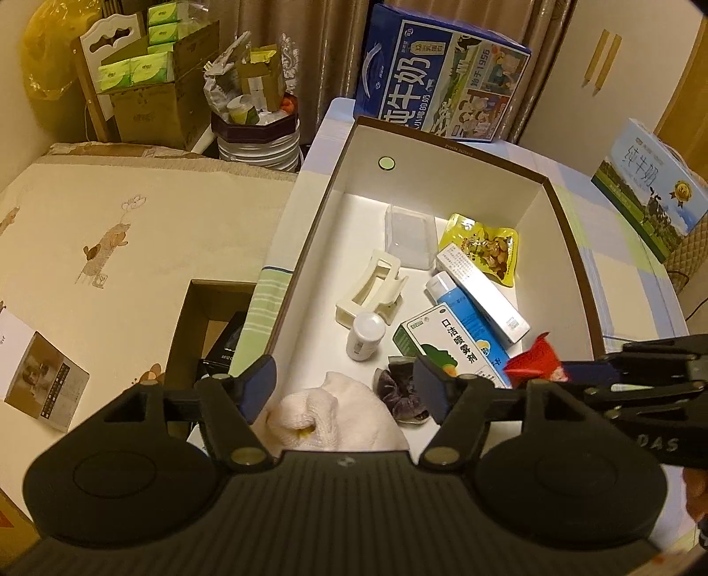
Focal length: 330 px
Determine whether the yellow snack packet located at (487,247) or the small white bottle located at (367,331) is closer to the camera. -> the small white bottle
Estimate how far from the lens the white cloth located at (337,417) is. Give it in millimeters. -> 224mm
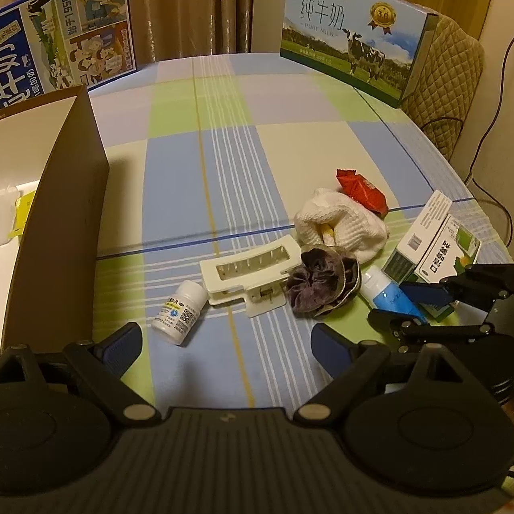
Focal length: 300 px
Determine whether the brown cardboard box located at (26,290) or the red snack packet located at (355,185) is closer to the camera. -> the brown cardboard box
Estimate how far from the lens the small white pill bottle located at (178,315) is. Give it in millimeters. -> 212mm
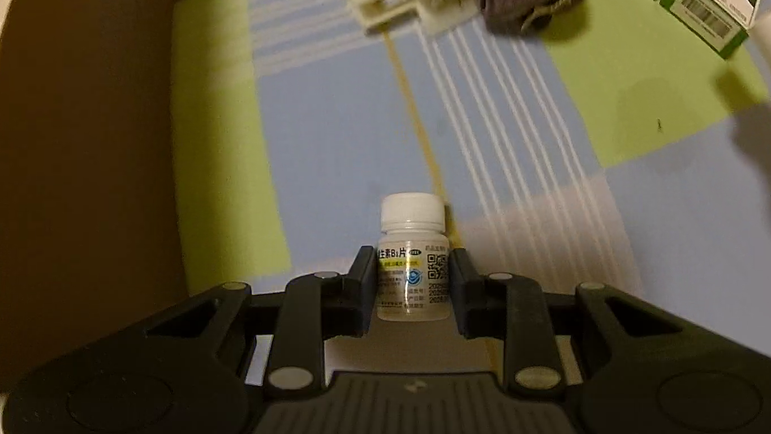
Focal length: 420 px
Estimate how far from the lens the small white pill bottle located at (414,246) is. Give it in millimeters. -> 136mm
